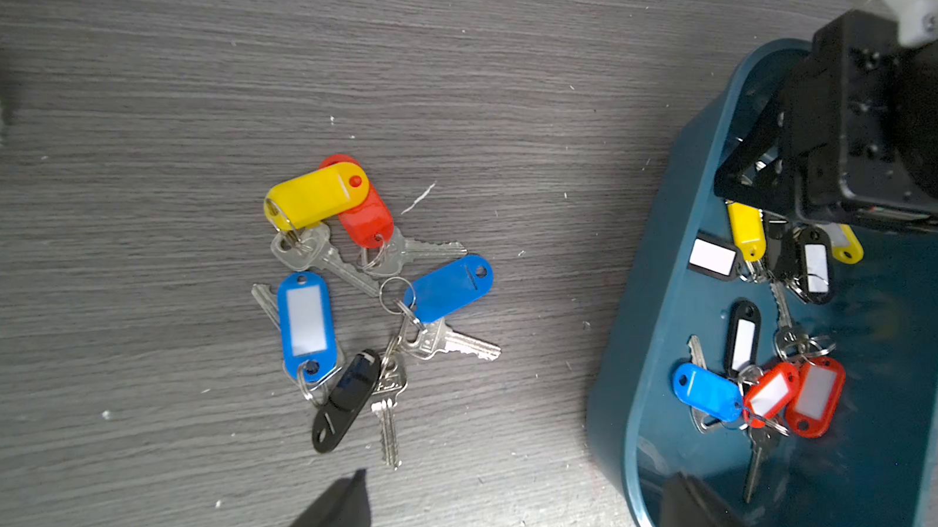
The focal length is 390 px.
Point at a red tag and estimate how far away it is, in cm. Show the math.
Pixel: (809, 415)
Endpoints: (802, 436), (828, 358)
Size in the image = sqrt((828 - 802)^2 + (436 - 358)^2) = 82 px
Real size: about 4.8 cm
Depth = focal length * real size / size in the image = 390 * 4.8 / 82 = 22.8 cm
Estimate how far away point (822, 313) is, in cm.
26.0
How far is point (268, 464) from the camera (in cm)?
18.0
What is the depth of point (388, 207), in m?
0.20
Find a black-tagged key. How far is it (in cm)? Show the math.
Pixel: (351, 393)
Endpoints: (314, 448), (377, 353)
Size in the image = sqrt((377 - 314)^2 + (448 - 353)^2) = 114 px
Real size: about 5.1 cm
Depth = focal length * real size / size in the image = 390 * 5.1 / 114 = 17.4 cm
